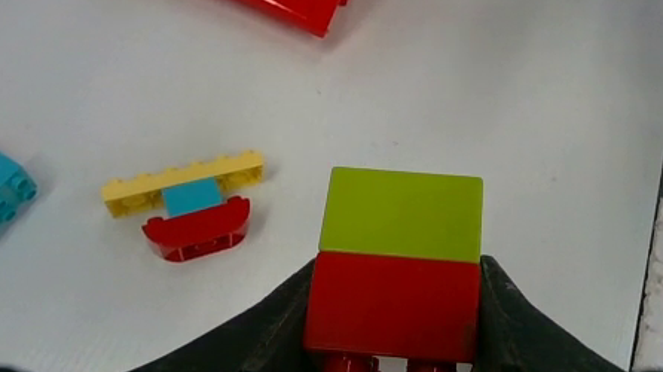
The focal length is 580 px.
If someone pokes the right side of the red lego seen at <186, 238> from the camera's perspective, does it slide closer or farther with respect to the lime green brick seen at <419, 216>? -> farther
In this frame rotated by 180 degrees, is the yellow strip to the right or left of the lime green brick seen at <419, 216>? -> right
